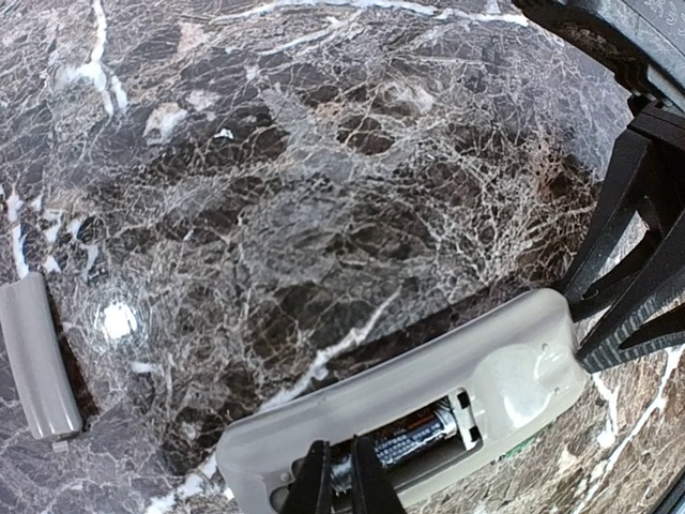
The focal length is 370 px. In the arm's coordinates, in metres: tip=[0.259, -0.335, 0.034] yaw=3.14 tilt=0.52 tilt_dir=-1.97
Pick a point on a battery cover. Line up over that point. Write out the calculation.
Battery cover: at (37, 359)
Where the gripper would land: (326, 423)
Error right in the picture ≈ -0.099 m
Error up in the picture ≈ 0.023 m
Picture right, in the arm's axes = (cos(yaw), sin(yaw)) = (cos(3.14), sin(3.14)) = (-1.000, 0.002)
Picture up, in the arm's axes = (-sin(yaw), cos(yaw)) = (-0.002, -1.000)
Move = error right × picture right + error up × picture up = -0.099 × (-1.000, 0.002) + 0.023 × (-0.002, -1.000) = (0.099, -0.023) m
New position = tip + move = (0.259, -0.335) + (0.099, -0.023) = (0.358, -0.358) m
Length of the move = √(0.099² + (-0.023)²) = 0.102 m
Lined up to begin with (within 0.02 m)? 0.102 ≥ 0.02, so no
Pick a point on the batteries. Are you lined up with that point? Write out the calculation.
Batteries: at (423, 437)
Where the gripper would land: (326, 423)
Error right in the picture ≈ 0.025 m
Error up in the picture ≈ 0.001 m
Picture right, in the arm's axes = (cos(yaw), sin(yaw)) = (cos(3.14), sin(3.14)) = (-1.000, 0.002)
Picture up, in the arm's axes = (-sin(yaw), cos(yaw)) = (-0.002, -1.000)
Move = error right × picture right + error up × picture up = 0.025 × (-1.000, 0.002) + 0.001 × (-0.002, -1.000) = (-0.025, -0.001) m
New position = tip + move = (0.259, -0.335) + (-0.025, -0.001) = (0.234, -0.336) m
Length of the move = √((-0.025)² + (-0.001)²) = 0.025 m
Lined up (within 0.02 m)? 0.025 ≥ 0.02, so no
